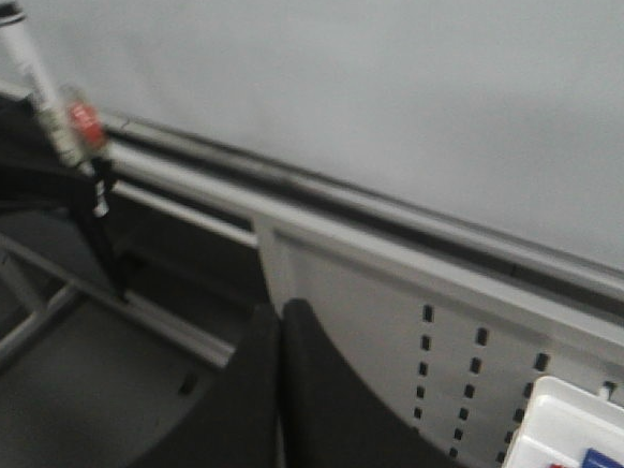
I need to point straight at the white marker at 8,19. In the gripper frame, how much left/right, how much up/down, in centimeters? 13.0 to the left; 6.2 up
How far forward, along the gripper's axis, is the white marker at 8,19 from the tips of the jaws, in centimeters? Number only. 16.8
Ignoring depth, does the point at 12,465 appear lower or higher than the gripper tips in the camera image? lower
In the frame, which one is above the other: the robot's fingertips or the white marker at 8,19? the white marker at 8,19
